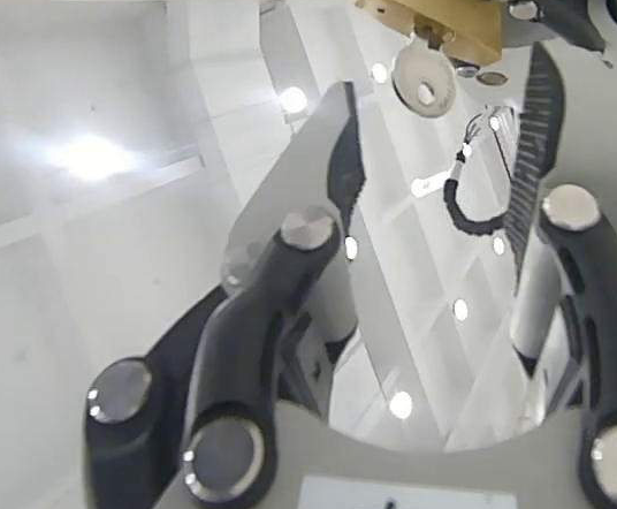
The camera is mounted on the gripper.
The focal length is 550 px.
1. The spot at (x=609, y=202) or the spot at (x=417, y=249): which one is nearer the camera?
spot at (x=609, y=202)
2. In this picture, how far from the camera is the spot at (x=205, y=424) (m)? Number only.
0.09
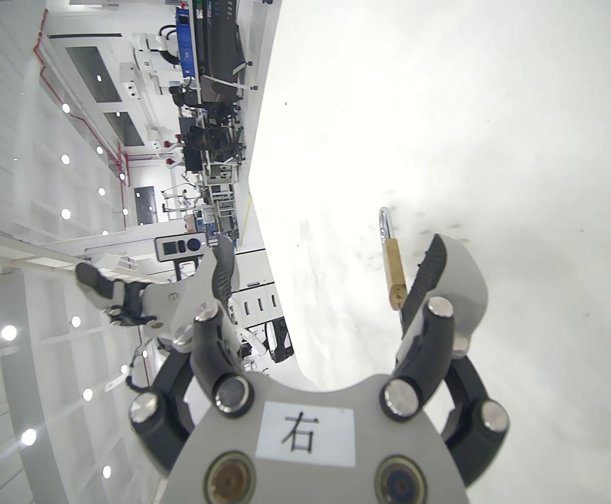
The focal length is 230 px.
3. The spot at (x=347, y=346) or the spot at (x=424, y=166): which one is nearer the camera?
spot at (x=424, y=166)
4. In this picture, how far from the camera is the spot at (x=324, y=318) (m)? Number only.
0.37
